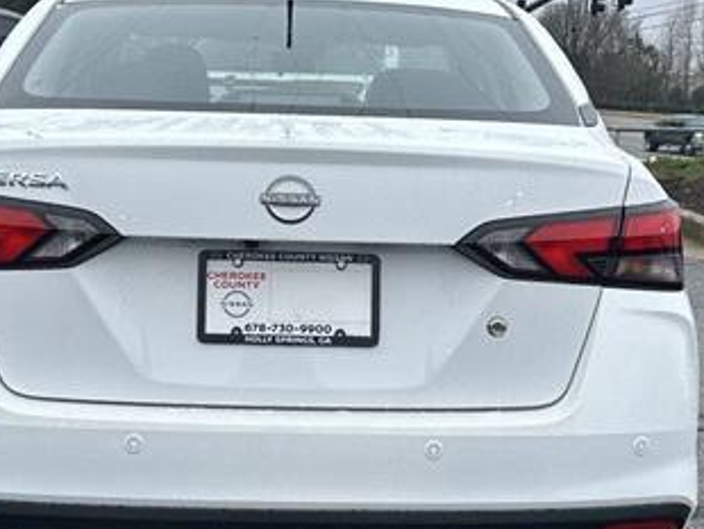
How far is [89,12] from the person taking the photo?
384cm

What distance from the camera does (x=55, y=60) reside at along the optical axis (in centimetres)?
354

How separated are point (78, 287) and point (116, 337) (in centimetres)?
13

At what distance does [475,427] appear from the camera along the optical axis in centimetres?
274

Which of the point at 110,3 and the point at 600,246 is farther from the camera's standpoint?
the point at 110,3

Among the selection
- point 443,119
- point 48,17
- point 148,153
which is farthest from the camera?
point 48,17

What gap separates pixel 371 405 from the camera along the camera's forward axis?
2747 millimetres

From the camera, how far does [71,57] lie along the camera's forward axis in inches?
140

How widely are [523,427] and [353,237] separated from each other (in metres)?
0.52

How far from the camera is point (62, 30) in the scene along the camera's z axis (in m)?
3.72

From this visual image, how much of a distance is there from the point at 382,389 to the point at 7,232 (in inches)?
32.1

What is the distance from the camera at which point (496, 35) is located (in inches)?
153

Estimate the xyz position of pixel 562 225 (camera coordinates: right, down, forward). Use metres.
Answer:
(0.43, -0.08, 2.81)

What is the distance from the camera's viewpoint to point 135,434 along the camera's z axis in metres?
2.68

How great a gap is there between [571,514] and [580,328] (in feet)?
1.25

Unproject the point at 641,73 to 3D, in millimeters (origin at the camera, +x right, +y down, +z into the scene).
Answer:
(15977, -10490, 76719)

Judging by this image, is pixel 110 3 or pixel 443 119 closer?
pixel 443 119

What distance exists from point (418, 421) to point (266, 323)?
0.36 metres

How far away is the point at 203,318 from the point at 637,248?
913mm

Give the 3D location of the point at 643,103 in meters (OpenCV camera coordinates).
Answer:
(15.90, -8.75, 75.68)

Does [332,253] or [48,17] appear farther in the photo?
[48,17]

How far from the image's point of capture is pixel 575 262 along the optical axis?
2.82 m

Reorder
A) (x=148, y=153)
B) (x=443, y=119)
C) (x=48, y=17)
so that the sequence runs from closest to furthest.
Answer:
1. (x=148, y=153)
2. (x=443, y=119)
3. (x=48, y=17)
